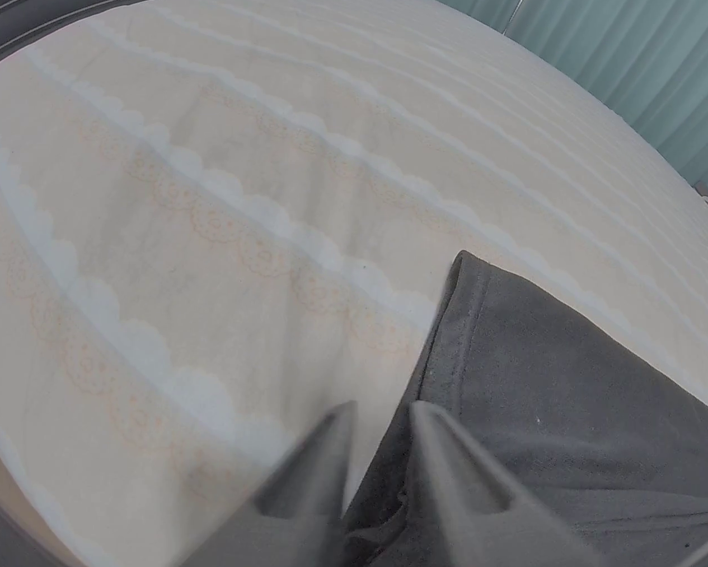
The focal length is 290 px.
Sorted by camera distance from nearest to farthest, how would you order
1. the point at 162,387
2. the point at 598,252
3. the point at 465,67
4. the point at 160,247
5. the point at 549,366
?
the point at 162,387 → the point at 160,247 → the point at 549,366 → the point at 598,252 → the point at 465,67

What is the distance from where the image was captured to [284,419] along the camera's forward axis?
3.80 inches

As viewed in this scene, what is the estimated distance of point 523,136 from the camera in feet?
0.854

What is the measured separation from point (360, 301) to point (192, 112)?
0.526ft

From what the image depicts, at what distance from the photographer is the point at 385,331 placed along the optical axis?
0.121 m

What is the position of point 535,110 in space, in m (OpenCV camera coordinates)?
(0.260, -0.250, 0.326)

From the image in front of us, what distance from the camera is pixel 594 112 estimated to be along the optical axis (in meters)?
0.505

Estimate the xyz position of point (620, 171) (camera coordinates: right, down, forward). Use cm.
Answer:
(42.1, -17.3, 32.5)

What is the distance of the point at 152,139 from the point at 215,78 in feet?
0.276

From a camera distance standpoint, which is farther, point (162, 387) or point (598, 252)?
point (598, 252)

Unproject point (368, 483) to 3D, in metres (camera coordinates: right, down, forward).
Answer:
(0.004, 0.075, 0.098)

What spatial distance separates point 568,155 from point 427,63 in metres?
0.212

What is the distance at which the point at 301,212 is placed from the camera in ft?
0.459

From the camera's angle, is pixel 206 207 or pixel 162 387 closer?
pixel 162 387

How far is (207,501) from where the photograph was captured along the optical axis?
0.255 ft

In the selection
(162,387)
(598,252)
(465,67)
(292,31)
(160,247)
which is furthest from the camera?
(465,67)

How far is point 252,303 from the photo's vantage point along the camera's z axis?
4.47 inches

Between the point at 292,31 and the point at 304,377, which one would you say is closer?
the point at 304,377

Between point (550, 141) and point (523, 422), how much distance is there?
330 mm

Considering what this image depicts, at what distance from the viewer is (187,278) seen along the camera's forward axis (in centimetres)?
11.1

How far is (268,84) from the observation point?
0.619ft

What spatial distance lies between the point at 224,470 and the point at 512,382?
0.128 metres

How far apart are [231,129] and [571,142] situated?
0.413m
